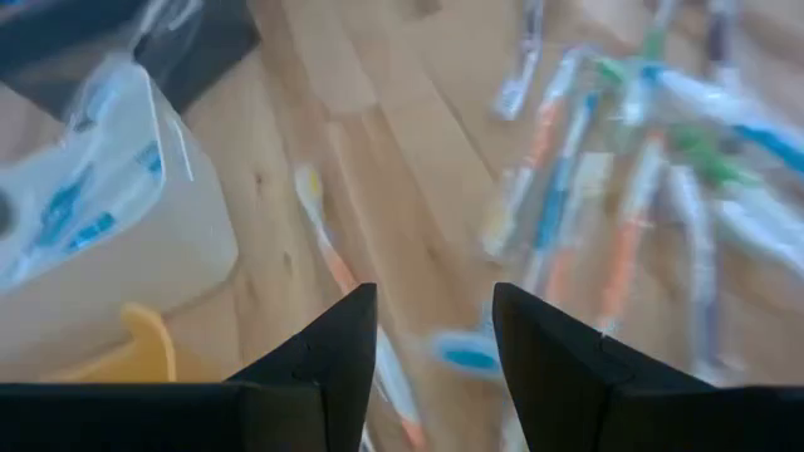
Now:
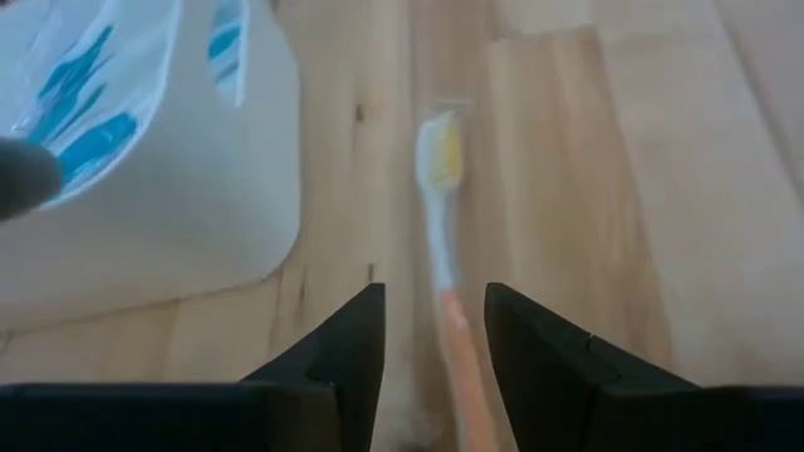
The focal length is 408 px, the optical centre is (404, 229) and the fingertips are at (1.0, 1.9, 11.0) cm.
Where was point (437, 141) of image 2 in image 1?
[306, 177]
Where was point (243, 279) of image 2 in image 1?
[209, 286]
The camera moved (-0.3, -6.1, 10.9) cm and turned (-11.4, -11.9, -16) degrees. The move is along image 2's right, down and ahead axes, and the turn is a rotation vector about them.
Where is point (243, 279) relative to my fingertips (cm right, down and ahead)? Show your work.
Same point in image 1: (209, 286)
Lens distortion: small
Corrected for the turn = (209, 286) rotated by (11.4, 11.9, 16) degrees = (307, 163)
Shift in y = 163 − 279 = -116 px
Pixels from centre = 163 − 229 = -66 px
Depth = (focal length × move down − pixels from centre × move ahead) / shift = (408 × (-6.1) − (-66) × 10.9) / (-116) = (-2488.8 − (-719.4)) / (-116) = -1769.4 / (-116) = 15.3 cm
Right of the camera = (x − centre x) × depth / focal length = (243 − 404) × 15.3 / 408 = -6.0 cm
Down from the camera = (y − centre y) × depth / focal length = (279 − 229) × 15.3 / 408 = 1.9 cm
Offset = (right, down, depth) − fingertips = (-6.0, 1.9, 15.3) − (1.0, 1.9, 11.0) = (-7.0, 0.0, 4.3) cm
If I closed now, would that point be between the fingertips? no
